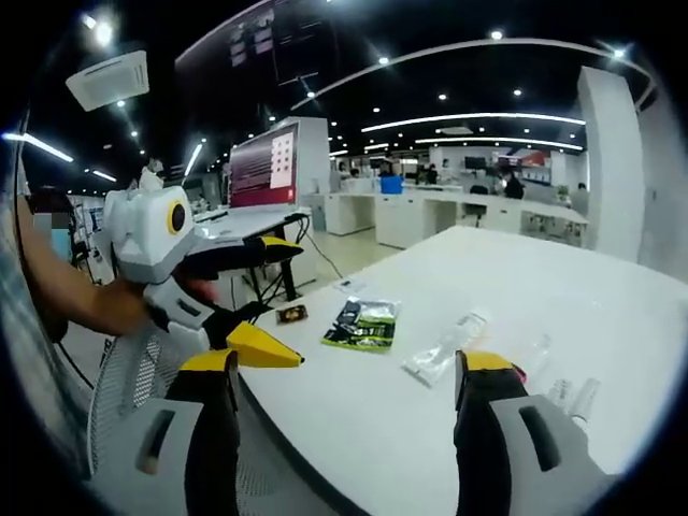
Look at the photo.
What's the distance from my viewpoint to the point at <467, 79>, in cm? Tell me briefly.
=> The camera depth at the point at <467, 79> is 251 cm.
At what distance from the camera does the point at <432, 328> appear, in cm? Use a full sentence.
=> The camera is separated from the point at <432, 328> by 36 cm.
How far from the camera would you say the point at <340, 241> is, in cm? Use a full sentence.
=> Judging by eye, the point at <340, 241> is 351 cm from the camera.
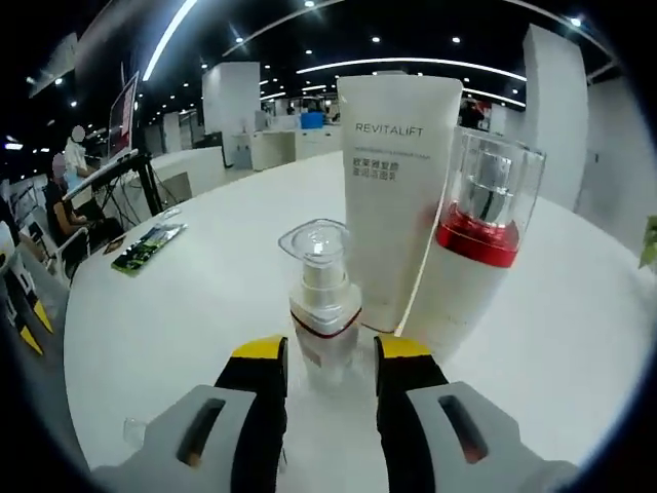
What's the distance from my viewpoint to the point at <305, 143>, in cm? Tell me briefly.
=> The camera depth at the point at <305, 143> is 269 cm.
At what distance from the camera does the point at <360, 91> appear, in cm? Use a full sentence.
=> The camera is separated from the point at <360, 91> by 8 cm.
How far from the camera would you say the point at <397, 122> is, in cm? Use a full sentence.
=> Judging by eye, the point at <397, 122> is 8 cm from the camera.
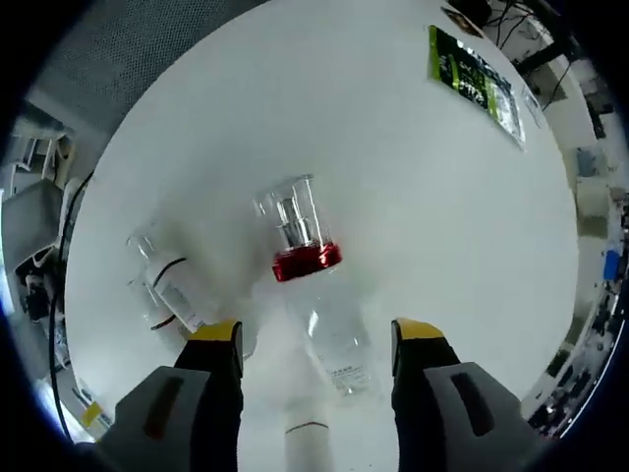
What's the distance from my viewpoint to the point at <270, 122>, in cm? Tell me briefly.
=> The camera depth at the point at <270, 122> is 13 cm.
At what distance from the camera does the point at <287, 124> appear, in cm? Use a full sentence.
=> The camera is separated from the point at <287, 124> by 13 cm.
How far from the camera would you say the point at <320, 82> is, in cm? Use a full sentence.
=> Judging by eye, the point at <320, 82> is 13 cm from the camera.
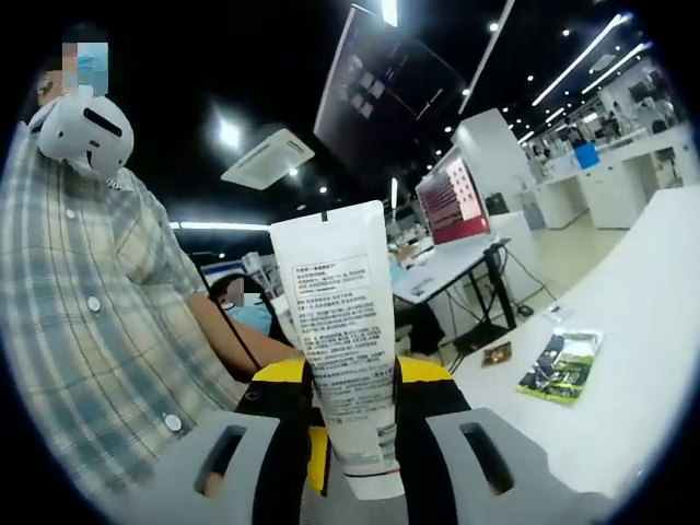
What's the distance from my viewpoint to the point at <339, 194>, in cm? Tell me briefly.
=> The camera depth at the point at <339, 194> is 492 cm.
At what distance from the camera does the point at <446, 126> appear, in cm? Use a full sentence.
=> The camera is separated from the point at <446, 126> by 390 cm.
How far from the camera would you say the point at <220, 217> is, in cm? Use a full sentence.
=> Judging by eye, the point at <220, 217> is 350 cm from the camera.
